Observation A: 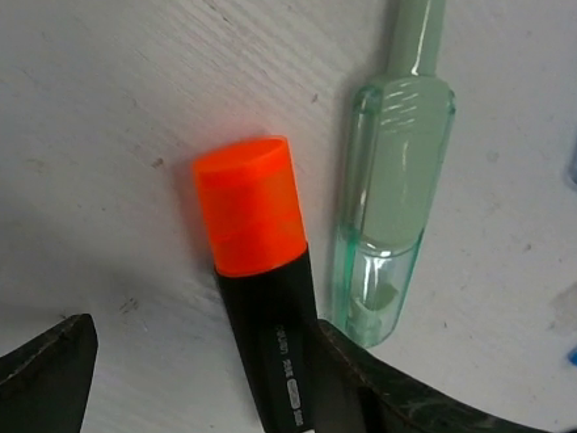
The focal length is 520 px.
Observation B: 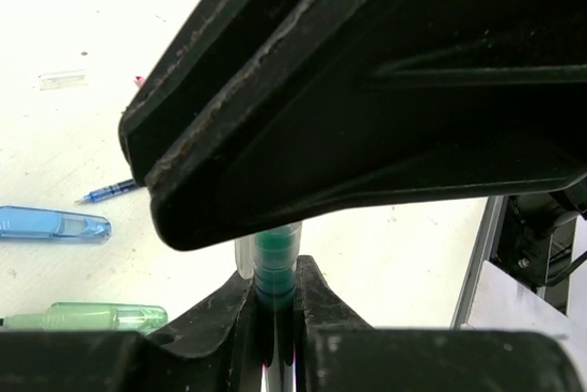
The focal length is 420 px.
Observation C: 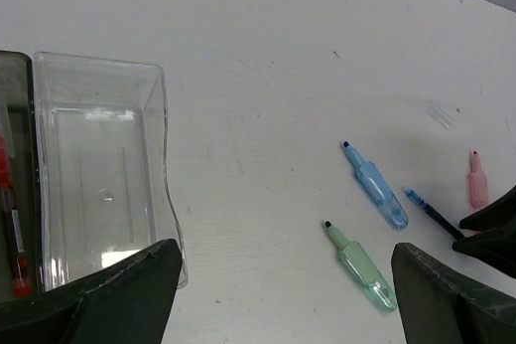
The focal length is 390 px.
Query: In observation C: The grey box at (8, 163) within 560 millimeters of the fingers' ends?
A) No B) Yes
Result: B
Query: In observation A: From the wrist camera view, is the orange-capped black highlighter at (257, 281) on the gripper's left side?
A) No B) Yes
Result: A
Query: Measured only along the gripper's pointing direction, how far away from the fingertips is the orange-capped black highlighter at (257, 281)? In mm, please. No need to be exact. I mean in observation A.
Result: 5 millimeters
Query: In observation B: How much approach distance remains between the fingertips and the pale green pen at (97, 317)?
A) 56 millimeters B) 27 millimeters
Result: A
